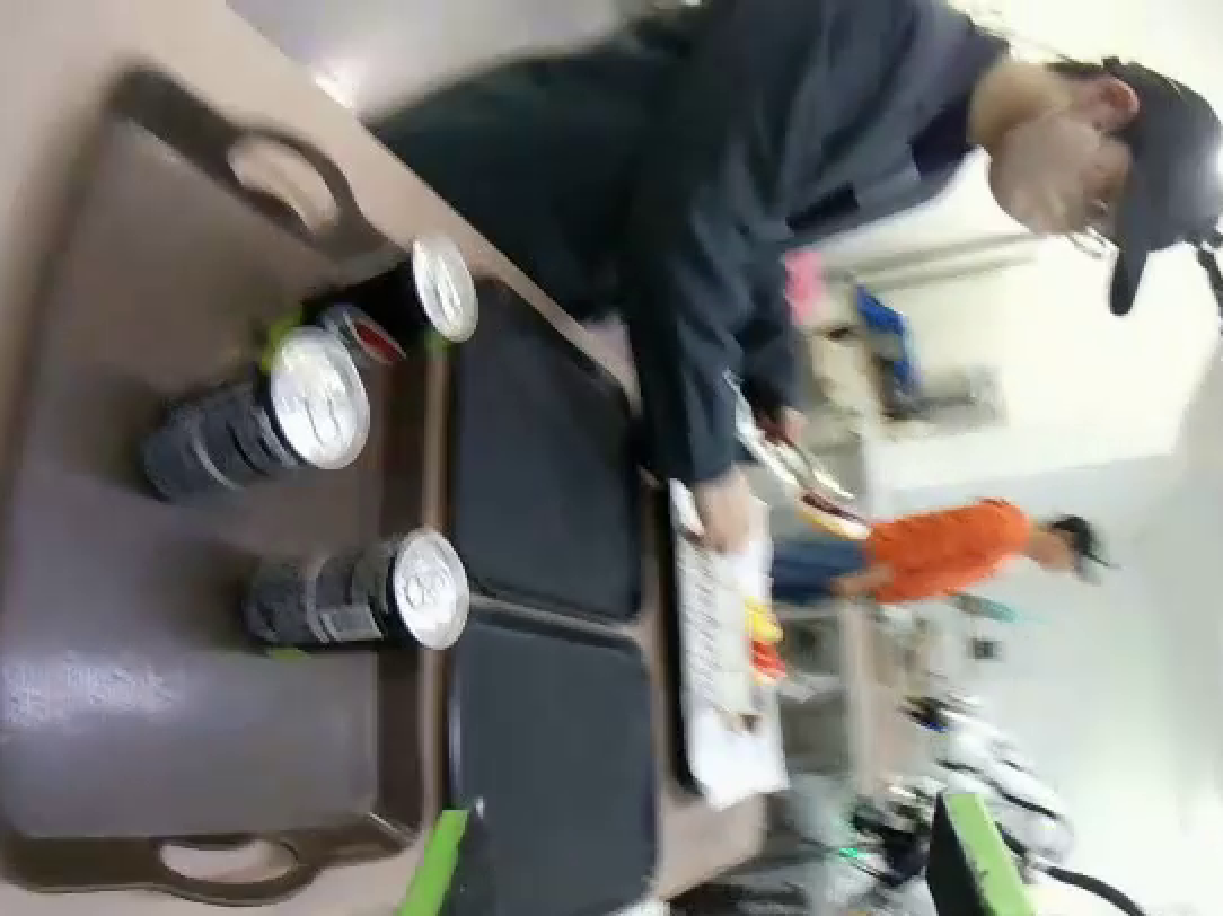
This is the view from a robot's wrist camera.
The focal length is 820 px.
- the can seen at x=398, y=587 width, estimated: 44 mm.
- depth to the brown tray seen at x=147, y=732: 322 mm.
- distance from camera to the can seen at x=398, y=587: 342 mm.
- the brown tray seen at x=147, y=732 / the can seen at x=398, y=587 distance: 146 mm.
